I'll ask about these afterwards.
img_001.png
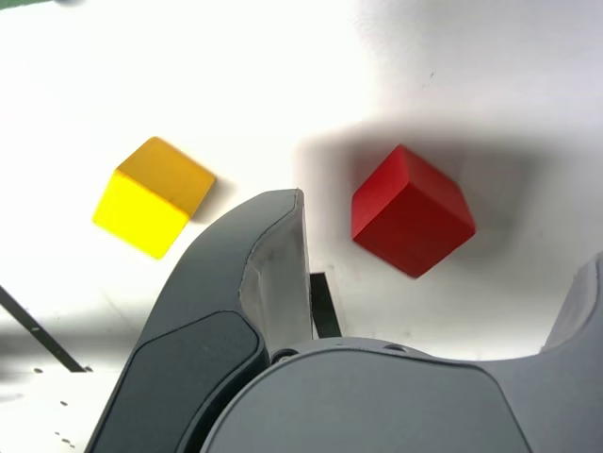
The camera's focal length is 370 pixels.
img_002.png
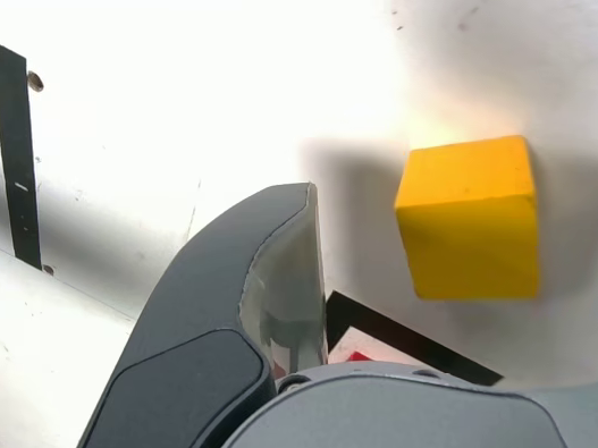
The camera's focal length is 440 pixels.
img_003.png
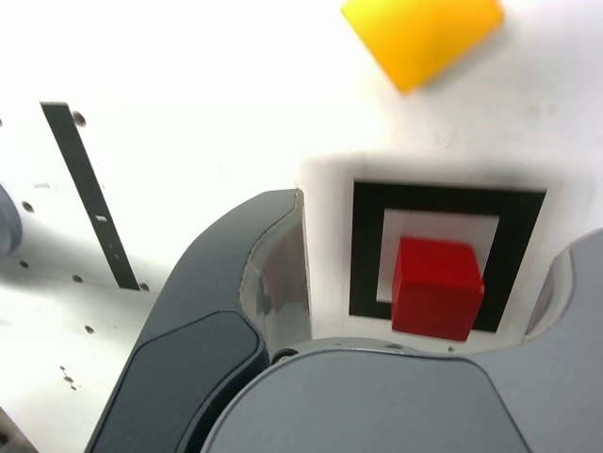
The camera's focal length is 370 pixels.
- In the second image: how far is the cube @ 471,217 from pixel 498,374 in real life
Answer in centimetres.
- Pixel 498,374 and the cube @ 471,217 are 12.9 cm apart.
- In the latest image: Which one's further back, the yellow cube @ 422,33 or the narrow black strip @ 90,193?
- Of the yellow cube @ 422,33 and the narrow black strip @ 90,193, the one sitting further away is the narrow black strip.
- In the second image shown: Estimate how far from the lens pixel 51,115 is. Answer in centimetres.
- As far as I can tell, pixel 51,115 is 21.4 cm from the camera.
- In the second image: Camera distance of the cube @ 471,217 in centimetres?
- Relative to the camera, the cube @ 471,217 sits at a depth of 13.0 cm.
